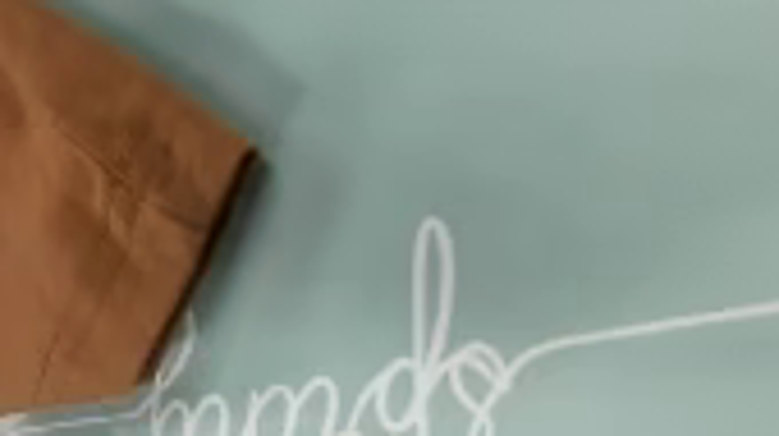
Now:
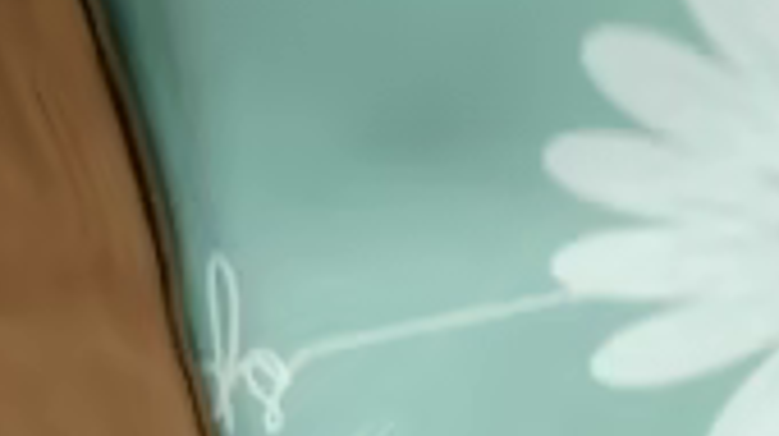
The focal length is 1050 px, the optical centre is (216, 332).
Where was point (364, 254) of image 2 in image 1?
[637, 224]
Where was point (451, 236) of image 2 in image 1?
[771, 201]
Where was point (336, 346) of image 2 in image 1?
[581, 343]
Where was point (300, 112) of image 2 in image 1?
[571, 34]
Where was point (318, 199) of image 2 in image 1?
[582, 150]
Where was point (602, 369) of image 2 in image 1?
out of view
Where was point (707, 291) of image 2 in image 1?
out of view
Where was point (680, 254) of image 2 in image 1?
out of view
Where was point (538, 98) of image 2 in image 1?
out of view
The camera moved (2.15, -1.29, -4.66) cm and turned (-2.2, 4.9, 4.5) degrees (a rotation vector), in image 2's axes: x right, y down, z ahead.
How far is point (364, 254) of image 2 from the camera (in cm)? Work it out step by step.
Match in image 1: (637, 224)
Lens distortion: small
Corrected for the turn = (637, 224) rotated by (2.2, -4.9, -4.5) degrees = (527, 158)
Disparity in x = 527 - 364 = 163 px
Pixels from centre = 527 - 216 = 311 px
Depth = (focal length × move right - pixels from centre × move ahead) / disparity = (1050 × 2.15 - 311 × (-4.66)) / 163 = (2257.5 - (-1449.26)) / 163 = 3706.76 / 163 = 22.7 cm
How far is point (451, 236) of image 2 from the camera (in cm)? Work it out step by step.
Match in image 1: (771, 201)
Lens distortion: small
Corrected for the turn = (771, 201) rotated by (2.2, -4.9, -4.5) degrees = (651, 128)
Disparity in x = 651 - 451 = 200 px
Pixels from centre = 651 - 216 = 435 px
Depth = (focal length × move right - pixels from centre × move ahead) / disparity = (1050 × 2.15 - 435 × (-4.66)) / 200 = (2257.5 - (-2027.1)) / 200 = 4284.6 / 200 = 21.4 cm
